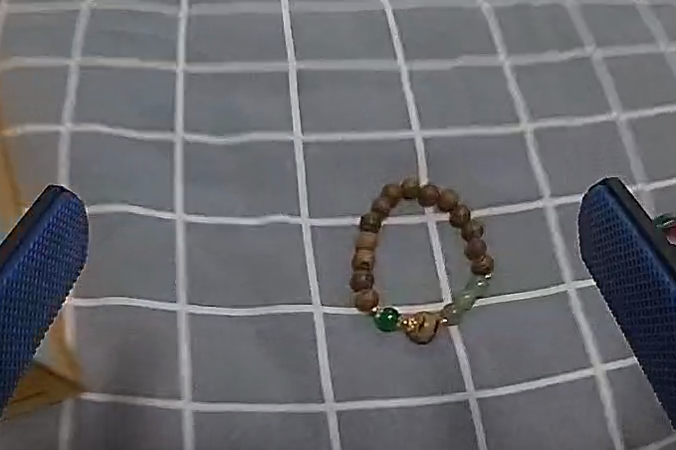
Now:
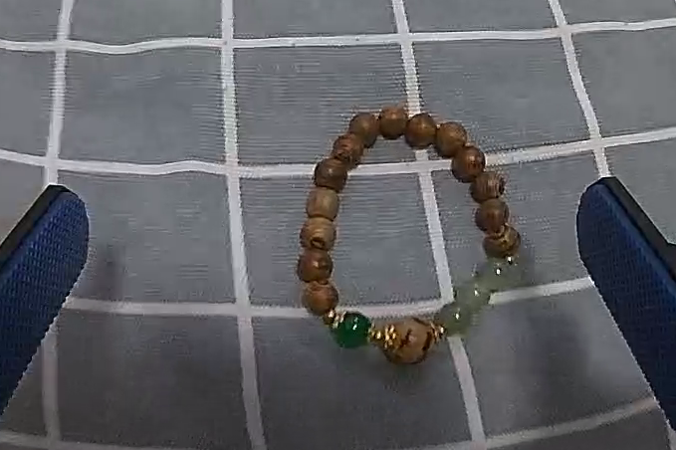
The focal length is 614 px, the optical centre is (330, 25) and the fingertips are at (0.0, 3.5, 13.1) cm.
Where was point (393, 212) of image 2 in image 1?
[412, 247]
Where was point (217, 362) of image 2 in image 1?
[301, 342]
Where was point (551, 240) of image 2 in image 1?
[515, 265]
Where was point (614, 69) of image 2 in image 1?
[563, 151]
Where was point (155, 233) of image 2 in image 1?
[256, 262]
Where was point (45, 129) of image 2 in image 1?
[172, 194]
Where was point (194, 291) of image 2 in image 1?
[284, 297]
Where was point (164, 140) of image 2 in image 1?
[259, 202]
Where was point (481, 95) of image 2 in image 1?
[469, 170]
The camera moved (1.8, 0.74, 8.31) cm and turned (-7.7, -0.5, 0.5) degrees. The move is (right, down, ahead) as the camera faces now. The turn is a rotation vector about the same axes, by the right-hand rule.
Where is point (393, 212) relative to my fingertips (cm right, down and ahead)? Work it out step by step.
Match in image 1: (412, 247)
Lens distortion: too large to triangulate
Depth ≈ 14.8 cm
Right of the camera ≈ 1.6 cm
Down from the camera ≈ 4.7 cm
From the fingertips = (right, down, depth) - fingertips = (1.6, 4.7, 14.8) - (0.0, 3.5, 13.1) = (1.6, 1.2, 1.7) cm
Would the fingertips close on that exact spot? maybe
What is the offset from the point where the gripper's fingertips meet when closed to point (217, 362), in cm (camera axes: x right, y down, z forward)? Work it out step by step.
Match in image 1: (301, 342)
Lens distortion: significant, but it mostly cancels in the depth
Corrected for the turn = (301, 342) rotated by (7.7, 0.5, -0.5) degrees = (310, 244)
Shift in y = 244 - 362 = -118 px
Pixels from centre = 244 - 25 = 219 px
Depth = (focal length × move down - pixels from centre × move ahead) / shift = (614 × 0.74 - 219 × 8.31) / (-118) = (454.36 - 1819.89) / (-118) = -1365.53 / (-118) = 11.6 cm
Right of the camera ≈ -2.4 cm
Down from the camera ≈ 7.3 cm
From the fingertips = (right, down, depth) - fingertips = (-2.4, 7.3, 11.6) - (0.0, 3.5, 13.1) = (-2.4, 3.8, -1.5) cm
Would the fingertips close on that exact spot? no
